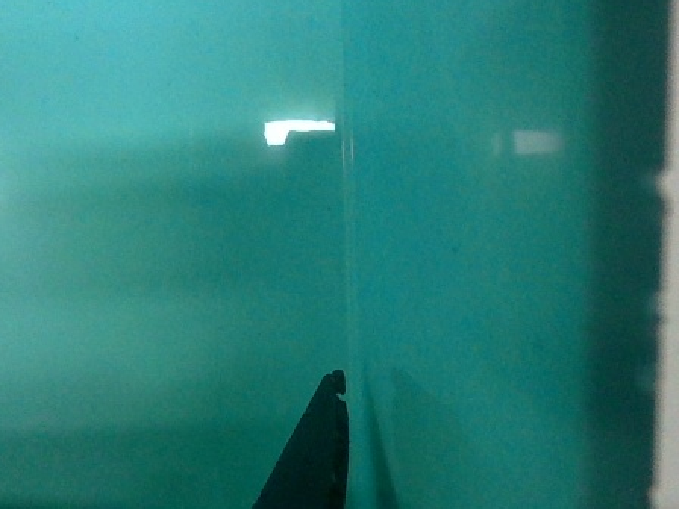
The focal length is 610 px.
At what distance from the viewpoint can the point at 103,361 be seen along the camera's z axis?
0.430 feet

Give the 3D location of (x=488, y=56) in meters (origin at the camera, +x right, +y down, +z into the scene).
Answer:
(0.016, -0.021, 0.065)

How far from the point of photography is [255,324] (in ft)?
0.429

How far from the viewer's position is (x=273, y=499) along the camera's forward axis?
71 mm

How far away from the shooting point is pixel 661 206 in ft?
0.423

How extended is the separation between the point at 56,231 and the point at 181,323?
3.4 centimetres

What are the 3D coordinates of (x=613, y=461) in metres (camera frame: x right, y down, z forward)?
(0.043, 0.033, 0.098)

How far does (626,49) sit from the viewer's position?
0.295ft

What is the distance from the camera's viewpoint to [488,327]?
0.228 feet

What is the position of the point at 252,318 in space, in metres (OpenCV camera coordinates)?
(-0.019, 0.014, 0.131)

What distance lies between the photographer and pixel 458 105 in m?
0.077

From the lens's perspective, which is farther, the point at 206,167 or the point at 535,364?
the point at 206,167

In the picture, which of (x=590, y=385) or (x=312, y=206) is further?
(x=312, y=206)

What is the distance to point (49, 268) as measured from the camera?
129 mm

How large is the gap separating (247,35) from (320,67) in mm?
16

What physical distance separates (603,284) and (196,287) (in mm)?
80

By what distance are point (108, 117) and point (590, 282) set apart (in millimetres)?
100

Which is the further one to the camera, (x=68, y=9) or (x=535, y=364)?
(x=68, y=9)

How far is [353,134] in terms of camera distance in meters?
0.125

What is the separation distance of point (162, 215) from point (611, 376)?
90 millimetres

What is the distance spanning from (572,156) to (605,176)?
1.9 cm
